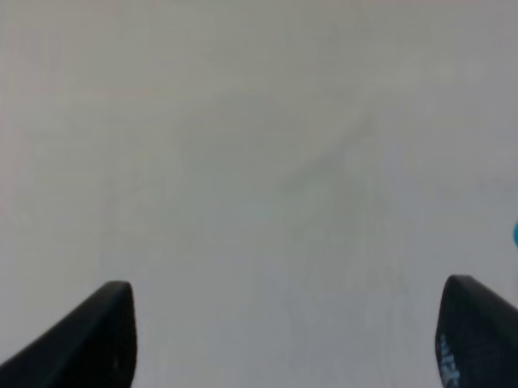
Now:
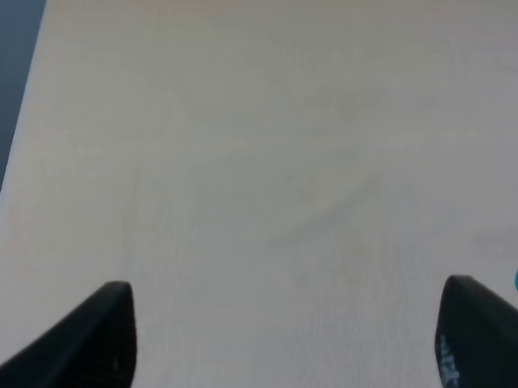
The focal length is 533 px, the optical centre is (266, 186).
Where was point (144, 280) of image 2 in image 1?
[133, 239]
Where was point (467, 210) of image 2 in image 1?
[465, 157]
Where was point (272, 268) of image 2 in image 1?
[265, 224]
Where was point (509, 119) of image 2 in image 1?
[511, 58]
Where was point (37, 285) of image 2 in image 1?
[23, 248]
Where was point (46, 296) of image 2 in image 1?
[33, 259]
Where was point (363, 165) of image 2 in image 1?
[357, 112]
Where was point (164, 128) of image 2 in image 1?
[146, 76]
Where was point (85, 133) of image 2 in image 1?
[62, 84]
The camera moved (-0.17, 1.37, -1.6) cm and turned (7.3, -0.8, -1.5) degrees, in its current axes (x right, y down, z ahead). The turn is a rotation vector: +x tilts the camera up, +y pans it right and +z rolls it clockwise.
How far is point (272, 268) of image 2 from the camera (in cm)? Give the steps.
In image 1: (265, 224)
Lens distortion: small
Without the rotation = (265, 224) rotated by (-7.3, 0.8, 1.5) degrees = (271, 293)
Disparity in y = 293 - 268 = 25 px
Pixels from centre = 293 - 186 = 107 px
Depth = (focal length * move down - pixels from centre * move ahead) / disparity = (533 * 1.37 - 107 * (-1.6)) / 25 = (730.21 - (-171.2)) / 25 = 901.41 / 25 = 36.1 cm
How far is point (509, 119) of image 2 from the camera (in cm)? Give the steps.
In image 1: (511, 58)
Lens distortion: small
Without the rotation = (511, 58) rotated by (-7.3, 0.8, 1.5) degrees = (517, 134)
Disparity in y = 134 - 119 = 15 px
Pixels from centre = 134 - 186 = -52 px
Depth = (focal length * move down - pixels from centre * move ahead) / disparity = (533 * 1.37 - (-52) * (-1.6)) / 15 = (730.21 - 83.2) / 15 = 647.01 / 15 = 43.1 cm
